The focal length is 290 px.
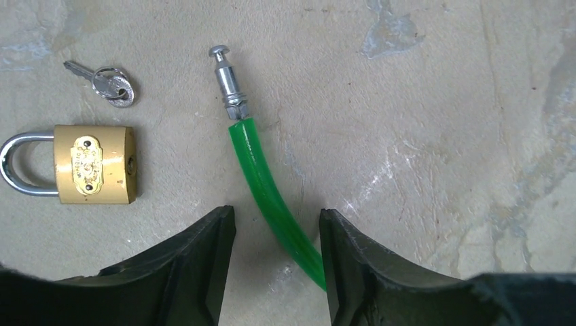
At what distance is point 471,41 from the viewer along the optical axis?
154mm

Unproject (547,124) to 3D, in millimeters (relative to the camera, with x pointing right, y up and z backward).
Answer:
(144, 22, -164)

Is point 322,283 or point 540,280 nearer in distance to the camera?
point 540,280

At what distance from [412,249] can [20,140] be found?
20.5cm

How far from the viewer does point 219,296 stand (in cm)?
11.7

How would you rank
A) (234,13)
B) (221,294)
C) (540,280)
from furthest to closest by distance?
(234,13), (221,294), (540,280)

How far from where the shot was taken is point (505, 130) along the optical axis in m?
0.16

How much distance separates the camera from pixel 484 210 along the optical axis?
0.17 m

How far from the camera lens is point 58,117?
13.9 cm

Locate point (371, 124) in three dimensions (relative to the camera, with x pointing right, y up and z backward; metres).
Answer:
(0.042, 0.021, -0.154)

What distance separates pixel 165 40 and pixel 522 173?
0.671 ft

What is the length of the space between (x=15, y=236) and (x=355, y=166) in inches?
6.87

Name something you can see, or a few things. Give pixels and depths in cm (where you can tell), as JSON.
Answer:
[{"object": "brass padlock", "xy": [95, 164], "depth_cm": 13.1}, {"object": "cable", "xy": [261, 183]}]

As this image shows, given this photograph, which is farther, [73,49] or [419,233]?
[419,233]

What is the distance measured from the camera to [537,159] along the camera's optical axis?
0.543 ft

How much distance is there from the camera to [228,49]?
0.461 feet

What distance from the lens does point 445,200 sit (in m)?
0.16
